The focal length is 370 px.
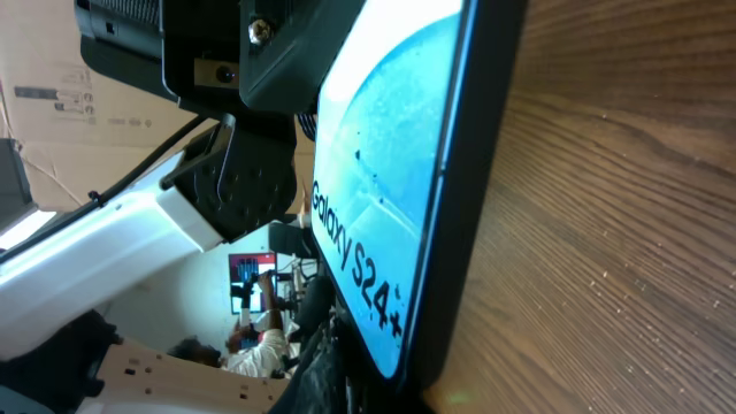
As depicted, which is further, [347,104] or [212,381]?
[212,381]

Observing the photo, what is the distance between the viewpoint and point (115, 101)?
2.499 feet

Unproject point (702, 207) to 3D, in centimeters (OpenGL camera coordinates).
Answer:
(14.7, -0.1, -16.1)

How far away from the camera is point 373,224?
0.229 ft

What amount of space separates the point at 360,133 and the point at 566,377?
0.776 ft

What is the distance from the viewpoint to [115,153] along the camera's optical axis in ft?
2.597

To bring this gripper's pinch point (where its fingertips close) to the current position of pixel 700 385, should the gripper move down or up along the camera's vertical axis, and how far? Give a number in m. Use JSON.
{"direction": "down", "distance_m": 0.044}

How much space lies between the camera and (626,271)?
0.195 m

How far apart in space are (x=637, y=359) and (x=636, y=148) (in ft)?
0.353

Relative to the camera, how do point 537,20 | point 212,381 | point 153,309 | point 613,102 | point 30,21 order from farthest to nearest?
point 153,309, point 30,21, point 212,381, point 537,20, point 613,102

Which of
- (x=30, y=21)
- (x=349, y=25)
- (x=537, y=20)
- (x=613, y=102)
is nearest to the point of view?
(x=349, y=25)

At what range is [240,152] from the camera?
0.207 meters

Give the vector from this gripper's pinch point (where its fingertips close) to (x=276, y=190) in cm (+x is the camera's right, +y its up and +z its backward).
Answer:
(-5.3, 4.4, -12.9)

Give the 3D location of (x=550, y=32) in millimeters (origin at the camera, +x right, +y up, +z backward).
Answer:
(125, 116, -250)

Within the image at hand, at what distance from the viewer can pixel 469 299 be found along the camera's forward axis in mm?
349

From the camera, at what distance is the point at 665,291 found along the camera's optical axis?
17.5 centimetres

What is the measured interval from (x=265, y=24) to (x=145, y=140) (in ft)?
2.757

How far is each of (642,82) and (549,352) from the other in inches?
6.83

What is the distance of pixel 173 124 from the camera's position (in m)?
0.809

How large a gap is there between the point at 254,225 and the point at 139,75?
0.336 ft

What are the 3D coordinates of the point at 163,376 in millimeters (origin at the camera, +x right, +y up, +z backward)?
(-175, -150, -322)

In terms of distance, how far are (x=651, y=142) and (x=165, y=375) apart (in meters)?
0.390

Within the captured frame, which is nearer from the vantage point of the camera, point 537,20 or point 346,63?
point 346,63

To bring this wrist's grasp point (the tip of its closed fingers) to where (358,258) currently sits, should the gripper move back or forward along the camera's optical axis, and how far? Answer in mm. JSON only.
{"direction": "back", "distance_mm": 18}

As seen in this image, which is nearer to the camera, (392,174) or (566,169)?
(392,174)

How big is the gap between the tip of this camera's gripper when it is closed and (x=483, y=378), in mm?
277

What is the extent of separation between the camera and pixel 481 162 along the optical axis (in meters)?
0.051
